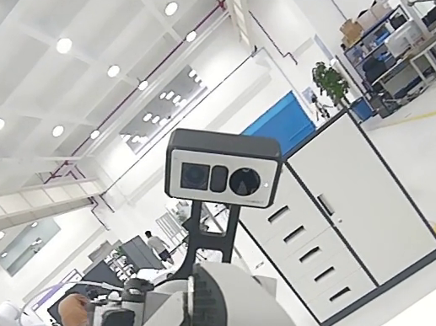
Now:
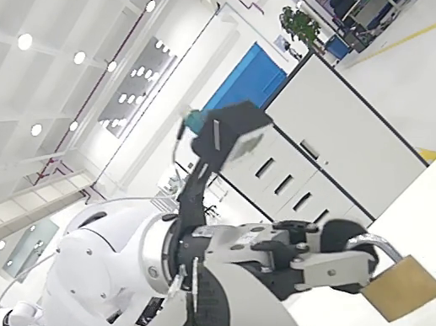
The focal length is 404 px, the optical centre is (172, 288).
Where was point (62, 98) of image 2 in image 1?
[89, 106]
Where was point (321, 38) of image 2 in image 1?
[348, 97]
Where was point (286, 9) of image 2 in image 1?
[319, 64]
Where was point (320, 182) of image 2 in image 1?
[330, 238]
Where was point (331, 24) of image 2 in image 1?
[360, 87]
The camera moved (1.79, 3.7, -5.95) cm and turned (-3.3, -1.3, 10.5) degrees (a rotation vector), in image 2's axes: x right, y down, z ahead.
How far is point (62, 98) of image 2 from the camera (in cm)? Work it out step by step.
Same point in image 1: (89, 106)
Lens distortion: small
Corrected for the turn = (89, 106) rotated by (3.3, 1.3, -10.5) degrees = (62, 96)
Parallax in y = 96 − 98 = -2 px, too small to triangulate
Depth by eye ≈ 619.6 cm
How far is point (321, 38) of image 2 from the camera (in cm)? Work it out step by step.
Same point in image 1: (348, 97)
Lens distortion: too large to triangulate
Depth by eye ≈ 591.1 cm
